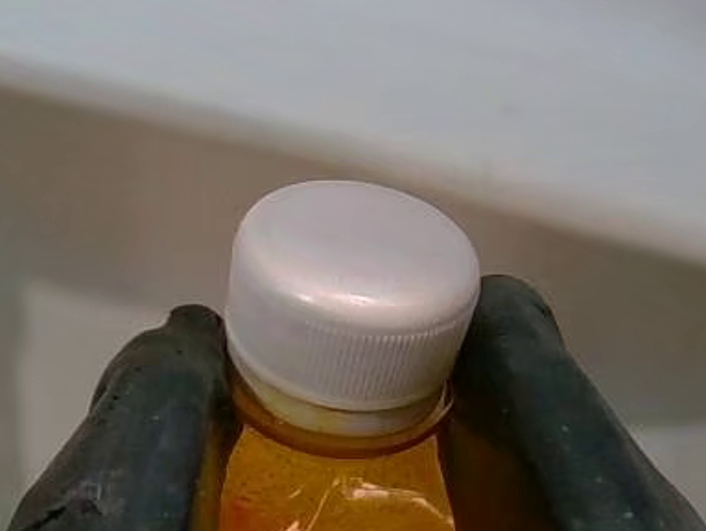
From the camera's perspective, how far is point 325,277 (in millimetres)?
75

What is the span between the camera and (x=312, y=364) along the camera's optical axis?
75 mm

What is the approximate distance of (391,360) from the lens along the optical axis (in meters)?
0.075

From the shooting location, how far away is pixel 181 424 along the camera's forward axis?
6.5cm

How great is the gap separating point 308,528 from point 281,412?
2.0 centimetres

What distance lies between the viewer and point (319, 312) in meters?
0.073

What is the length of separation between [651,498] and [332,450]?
1.29 inches

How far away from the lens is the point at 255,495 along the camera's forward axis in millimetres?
86

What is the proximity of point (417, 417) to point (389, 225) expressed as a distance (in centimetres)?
2.2

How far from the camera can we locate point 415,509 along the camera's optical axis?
0.090m

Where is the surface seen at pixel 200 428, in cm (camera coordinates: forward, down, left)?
(6.7, 1.5, 1.4)

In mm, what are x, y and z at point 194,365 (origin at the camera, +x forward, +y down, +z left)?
(74, 10, 16)

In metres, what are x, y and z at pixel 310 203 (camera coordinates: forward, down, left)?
(0.088, -0.007, 0.005)

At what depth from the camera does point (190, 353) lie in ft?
0.251

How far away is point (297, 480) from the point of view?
0.277 feet

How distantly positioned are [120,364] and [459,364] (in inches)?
1.48

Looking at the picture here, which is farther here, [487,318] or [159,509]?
[487,318]

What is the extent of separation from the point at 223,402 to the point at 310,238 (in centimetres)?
2.0
